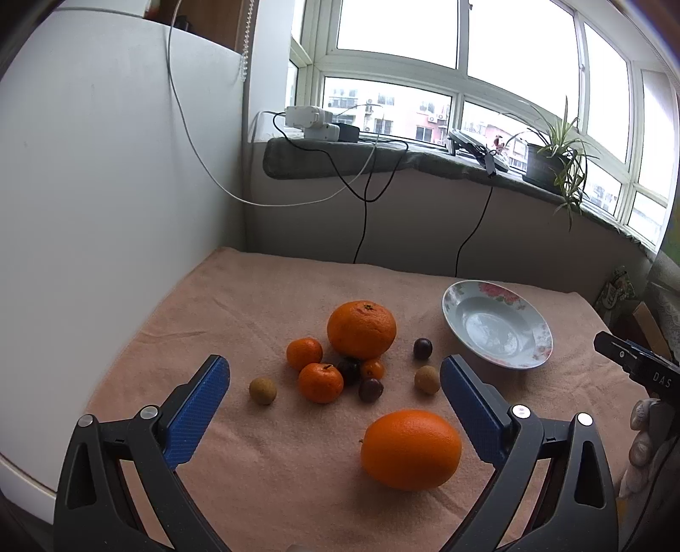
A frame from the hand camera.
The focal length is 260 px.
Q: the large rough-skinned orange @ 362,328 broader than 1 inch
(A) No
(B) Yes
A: B
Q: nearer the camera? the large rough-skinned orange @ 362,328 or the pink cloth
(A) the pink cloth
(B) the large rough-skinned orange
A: A
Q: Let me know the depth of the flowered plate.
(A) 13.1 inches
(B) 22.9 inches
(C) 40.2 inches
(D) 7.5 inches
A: A
